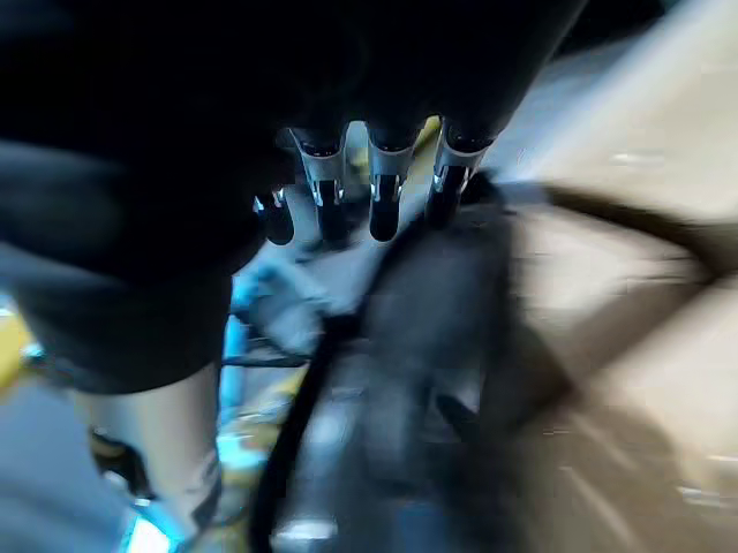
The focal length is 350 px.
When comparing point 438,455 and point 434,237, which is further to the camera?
point 434,237

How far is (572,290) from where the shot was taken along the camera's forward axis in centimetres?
15.9

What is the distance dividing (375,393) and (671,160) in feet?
0.704

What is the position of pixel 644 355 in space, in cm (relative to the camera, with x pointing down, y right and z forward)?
(2.5, 11.0, 13.6)

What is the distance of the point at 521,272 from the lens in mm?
152

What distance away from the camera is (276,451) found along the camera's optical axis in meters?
0.135

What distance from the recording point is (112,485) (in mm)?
102

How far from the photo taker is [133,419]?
8.6 cm

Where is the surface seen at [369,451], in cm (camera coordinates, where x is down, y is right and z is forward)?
(5.4, 0.3, 11.7)

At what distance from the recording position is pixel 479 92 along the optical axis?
6.7 cm

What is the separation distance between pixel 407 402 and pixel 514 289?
5.8 cm

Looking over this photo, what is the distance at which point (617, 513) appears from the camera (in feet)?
0.390

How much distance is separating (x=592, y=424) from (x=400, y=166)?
4.84 inches

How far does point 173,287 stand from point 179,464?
69 mm

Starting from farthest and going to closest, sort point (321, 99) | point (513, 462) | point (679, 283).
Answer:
1. point (679, 283)
2. point (513, 462)
3. point (321, 99)

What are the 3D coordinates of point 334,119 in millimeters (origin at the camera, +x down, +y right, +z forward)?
(-37, -6, 74)

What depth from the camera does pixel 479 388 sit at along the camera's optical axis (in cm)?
10.6

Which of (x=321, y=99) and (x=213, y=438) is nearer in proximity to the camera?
(x=321, y=99)

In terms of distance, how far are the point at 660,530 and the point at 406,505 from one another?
0.294 feet

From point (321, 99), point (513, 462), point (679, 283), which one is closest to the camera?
point (321, 99)

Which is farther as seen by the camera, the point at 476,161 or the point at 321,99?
the point at 476,161

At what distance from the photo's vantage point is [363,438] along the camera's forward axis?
0.123 metres

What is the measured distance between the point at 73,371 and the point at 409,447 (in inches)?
3.48
